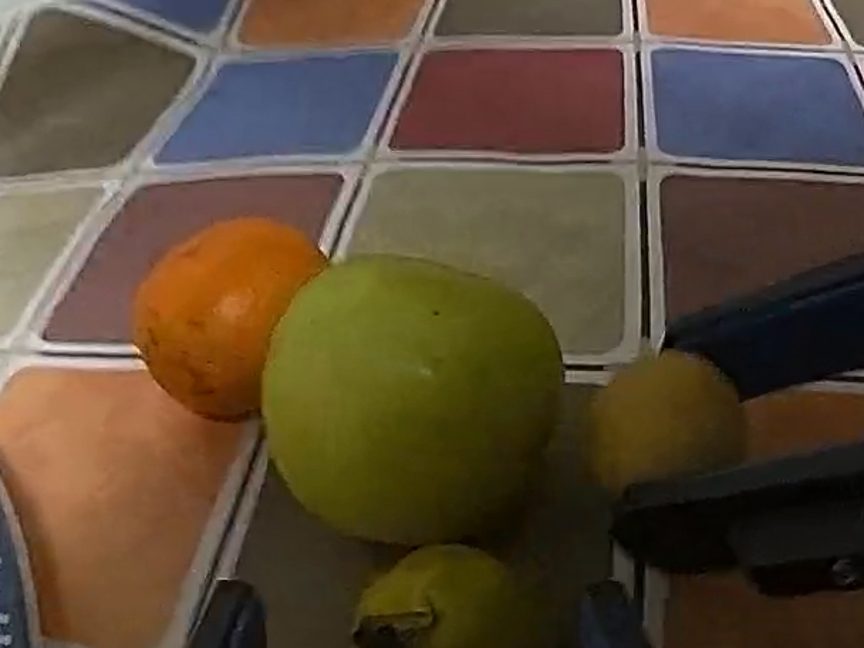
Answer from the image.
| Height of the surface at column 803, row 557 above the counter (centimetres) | 4 |
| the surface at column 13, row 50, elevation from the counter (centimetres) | 3 |
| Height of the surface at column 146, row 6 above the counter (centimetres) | 3 |
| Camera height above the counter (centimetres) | 13 |
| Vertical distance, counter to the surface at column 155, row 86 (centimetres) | 0 |
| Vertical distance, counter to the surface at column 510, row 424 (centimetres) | 3 |
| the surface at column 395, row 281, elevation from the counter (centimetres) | 4 |
